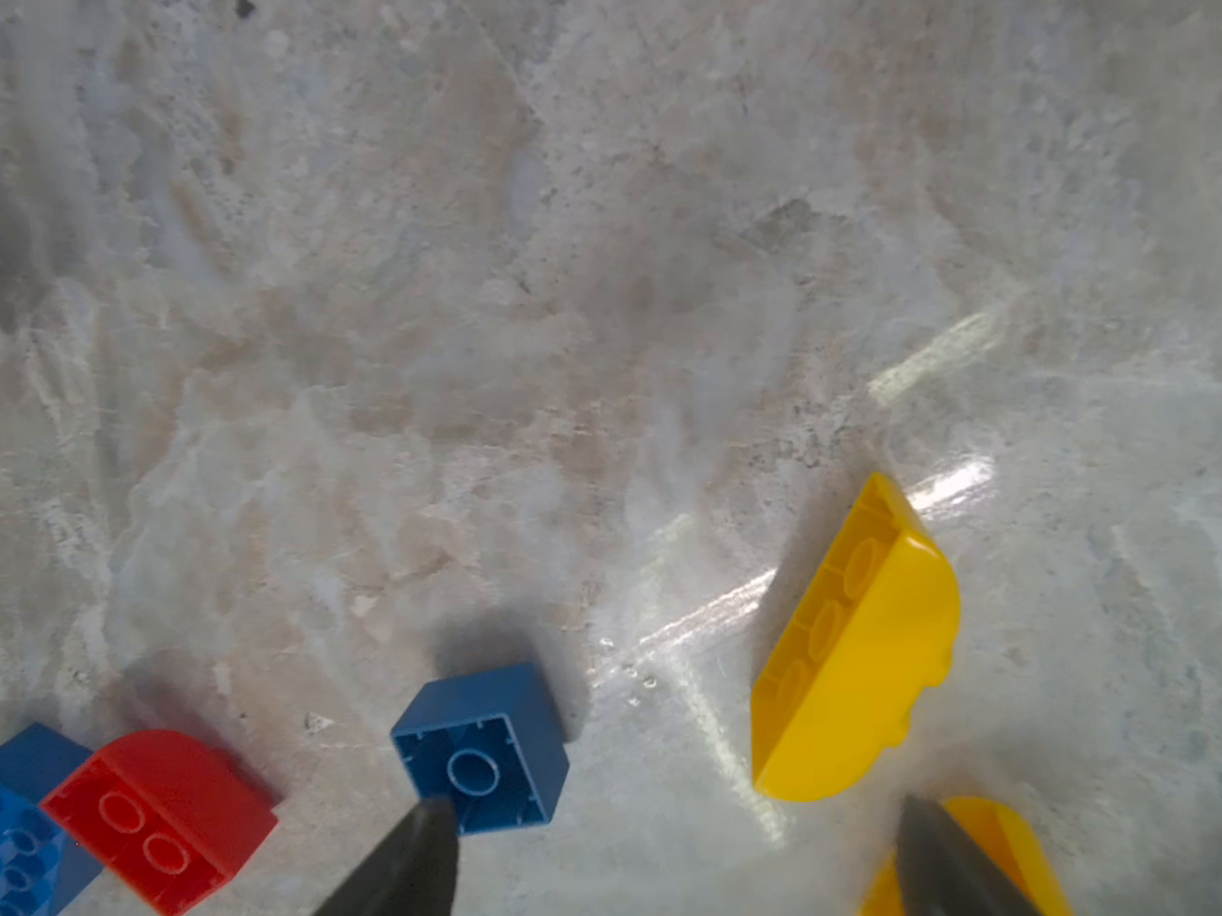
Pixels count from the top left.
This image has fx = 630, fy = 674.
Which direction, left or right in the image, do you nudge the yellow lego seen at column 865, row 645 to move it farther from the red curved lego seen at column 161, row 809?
right
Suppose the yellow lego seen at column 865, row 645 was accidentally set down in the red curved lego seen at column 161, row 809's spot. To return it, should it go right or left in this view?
right
